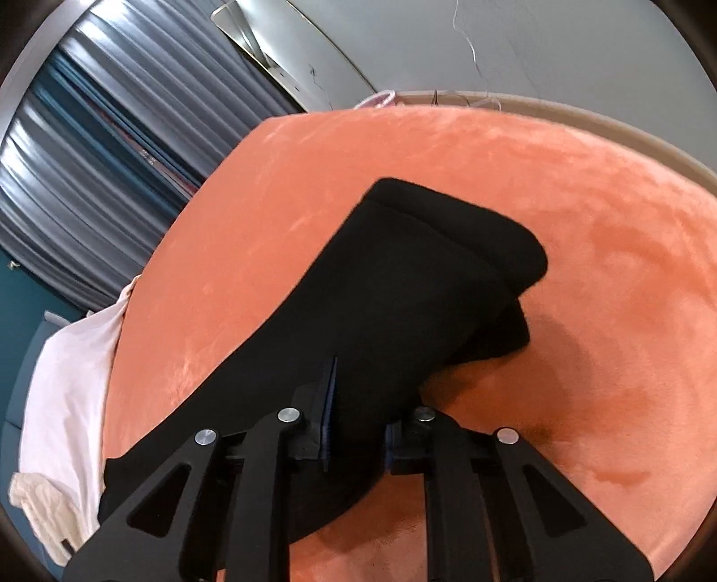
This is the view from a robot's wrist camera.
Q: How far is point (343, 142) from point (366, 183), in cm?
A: Close to 13.2 centimeters.
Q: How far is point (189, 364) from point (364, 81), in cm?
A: Close to 208.5 centimeters.
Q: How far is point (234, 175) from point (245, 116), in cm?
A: Close to 121.8 centimeters.
